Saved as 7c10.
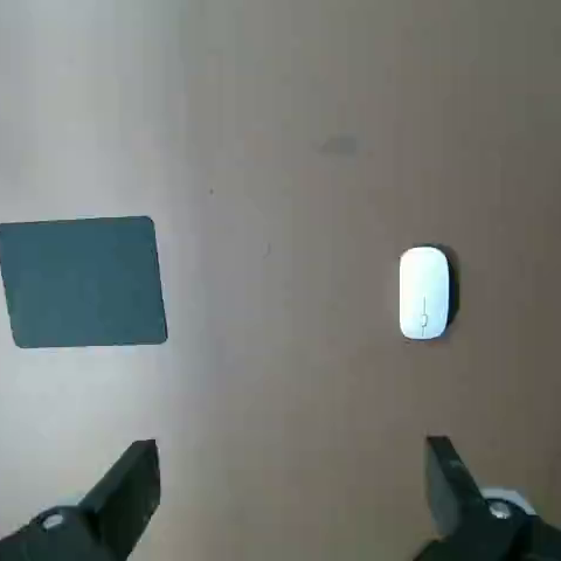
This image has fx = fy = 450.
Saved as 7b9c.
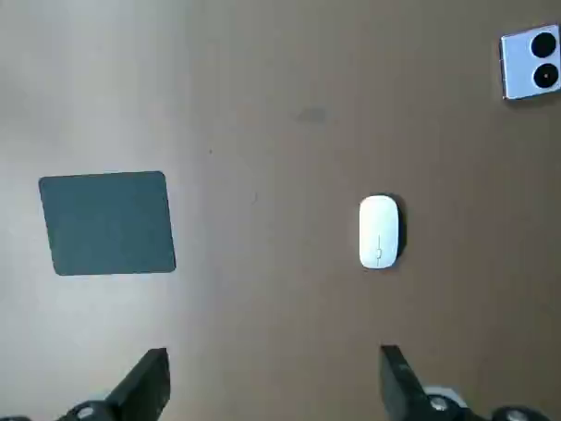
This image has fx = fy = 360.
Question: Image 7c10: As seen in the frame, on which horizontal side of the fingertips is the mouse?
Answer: Right.

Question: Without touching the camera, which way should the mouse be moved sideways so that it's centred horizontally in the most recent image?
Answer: Left.

